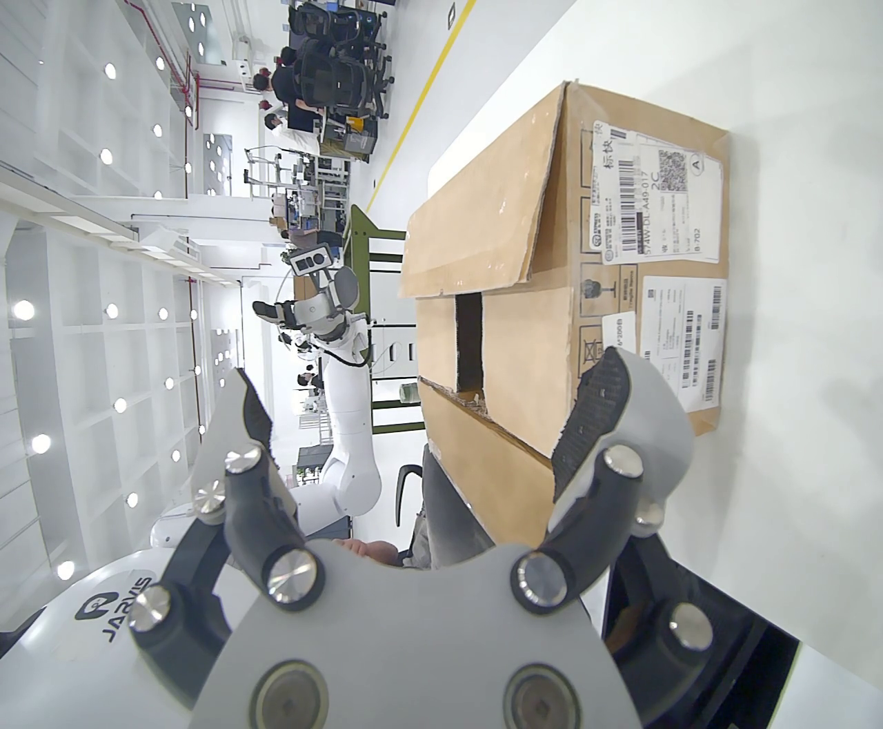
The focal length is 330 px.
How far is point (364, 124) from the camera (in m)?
3.48
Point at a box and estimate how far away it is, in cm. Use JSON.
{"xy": [510, 279], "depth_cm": 21.5}
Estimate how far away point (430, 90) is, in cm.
233.5
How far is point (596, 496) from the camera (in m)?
0.07
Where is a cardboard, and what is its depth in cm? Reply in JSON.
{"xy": [507, 231], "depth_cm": 22.6}
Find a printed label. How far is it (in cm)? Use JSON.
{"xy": [681, 315], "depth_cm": 22.9}
